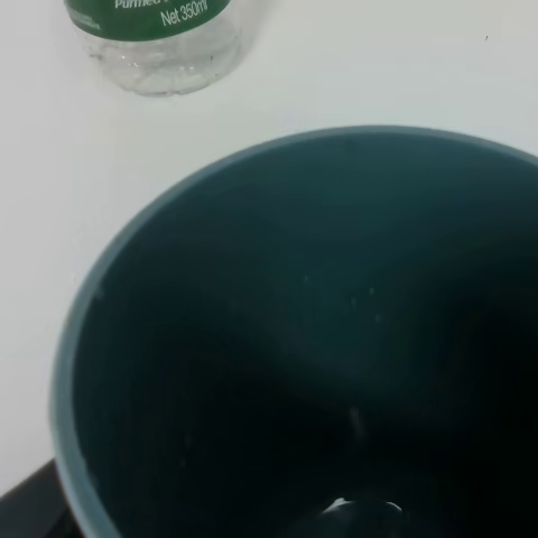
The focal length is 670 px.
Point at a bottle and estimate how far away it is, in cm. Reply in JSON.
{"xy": [158, 47], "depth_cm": 24.0}
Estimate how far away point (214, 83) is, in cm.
26.0
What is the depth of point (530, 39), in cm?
28.3
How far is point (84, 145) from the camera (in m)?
0.238
